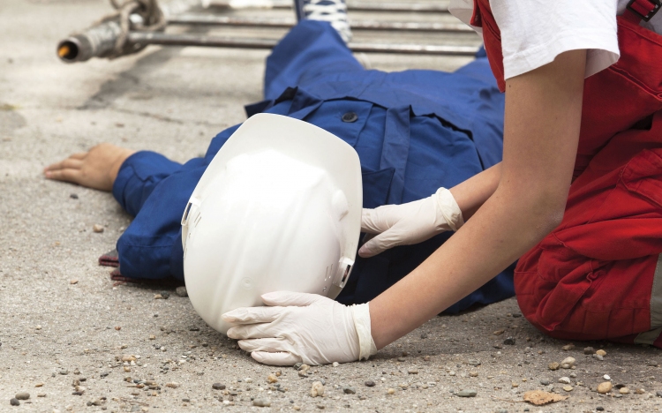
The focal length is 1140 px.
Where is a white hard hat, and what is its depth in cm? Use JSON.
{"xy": [272, 216], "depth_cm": 131.8}
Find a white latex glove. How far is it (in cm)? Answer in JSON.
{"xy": [302, 330], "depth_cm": 132.2}
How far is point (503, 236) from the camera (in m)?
1.263
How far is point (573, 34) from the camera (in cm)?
113.8
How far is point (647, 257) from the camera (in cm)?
135.8
